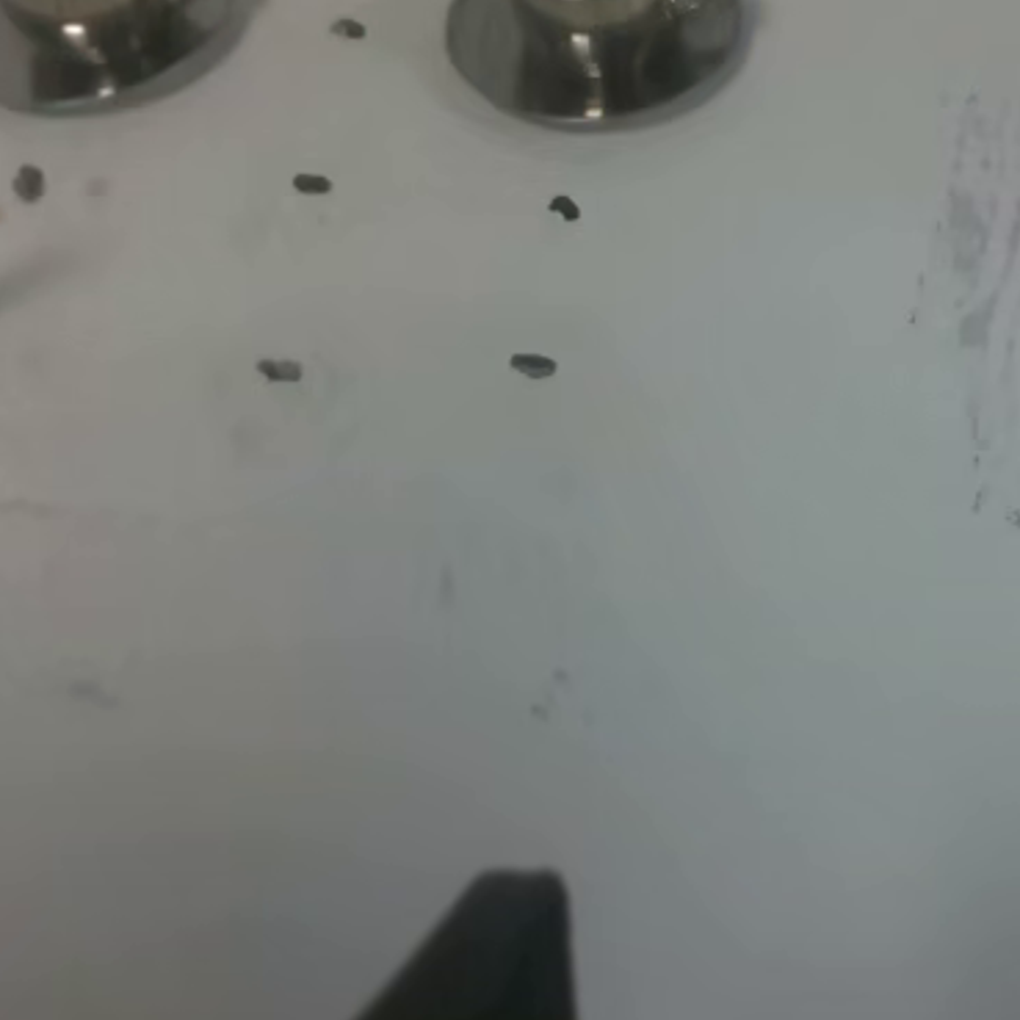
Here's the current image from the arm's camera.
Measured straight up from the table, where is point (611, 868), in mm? ~0 mm
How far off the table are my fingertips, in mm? ~234 mm
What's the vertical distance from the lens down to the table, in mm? ~349 mm
